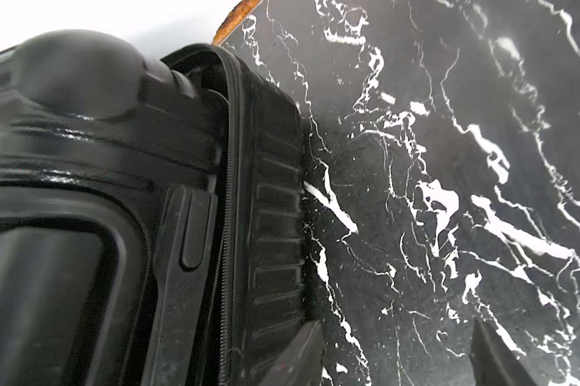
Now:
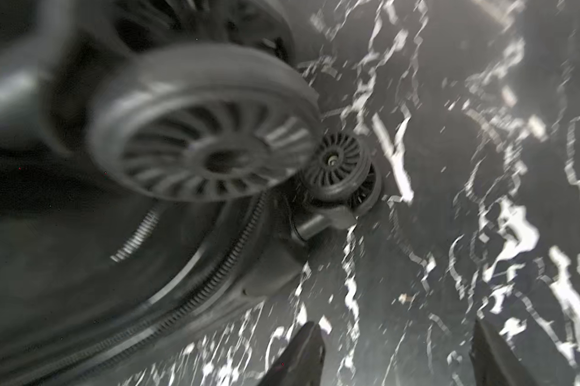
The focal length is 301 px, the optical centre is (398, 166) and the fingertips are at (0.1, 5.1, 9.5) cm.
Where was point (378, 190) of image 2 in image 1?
[329, 238]
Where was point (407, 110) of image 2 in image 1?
[323, 162]
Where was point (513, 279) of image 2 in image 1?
[455, 241]
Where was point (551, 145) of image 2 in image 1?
[435, 114]
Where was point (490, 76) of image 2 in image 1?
[368, 92]
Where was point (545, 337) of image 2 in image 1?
[500, 272]
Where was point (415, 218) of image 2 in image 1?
[366, 241]
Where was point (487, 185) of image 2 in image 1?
[403, 179]
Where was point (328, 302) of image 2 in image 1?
[336, 348]
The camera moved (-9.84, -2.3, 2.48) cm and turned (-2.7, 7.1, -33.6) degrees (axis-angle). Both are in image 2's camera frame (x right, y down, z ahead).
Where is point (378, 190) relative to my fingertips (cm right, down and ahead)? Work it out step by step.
Match in image 1: (329, 238)
Lens distortion: small
Corrected for the turn = (329, 238) rotated by (2.7, -7.1, 33.6) degrees = (265, 164)
Parallax in x = 265 - 378 = -113 px
Pixels from centre = 265 - 398 = -133 px
Depth = (focal length * move right - pixels from centre * move ahead) / parallax = (301 * (-9.84) - (-133) * 2.48) / (-113) = (-2961.84 - (-329.84)) / (-113) = -2632 / (-113) = 23.3 cm
Right of the camera ≈ -1.5 cm
Down from the camera ≈ 1.7 cm
Offset = (right, down, depth) - fingertips = (-1.5, 1.7, 23.3) - (0.1, 5.1, 9.5) = (-1.6, -3.4, 13.8) cm
Would the fingertips close on that exact spot? no
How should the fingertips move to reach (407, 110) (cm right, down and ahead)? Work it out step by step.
Match in image 1: (323, 162)
Lens distortion: small
Corrected for the turn = (323, 162) rotated by (2.7, -7.1, 33.6) degrees = (303, 95)
Parallax in x = 303 - 407 = -104 px
Pixels from centre = 303 - 398 = -95 px
Depth = (focal length * move right - pixels from centre * move ahead) / parallax = (301 * (-9.84) - (-95) * 2.48) / (-104) = (-2961.84 - (-235.6)) / (-104) = -2726.24 / (-104) = 26.2 cm
Right of the camera ≈ 0.8 cm
Down from the camera ≈ -4.5 cm
Offset = (right, down, depth) - fingertips = (0.8, -4.5, 26.2) - (0.1, 5.1, 9.5) = (0.7, -9.6, 16.7) cm
Would the fingertips close on that exact spot? no
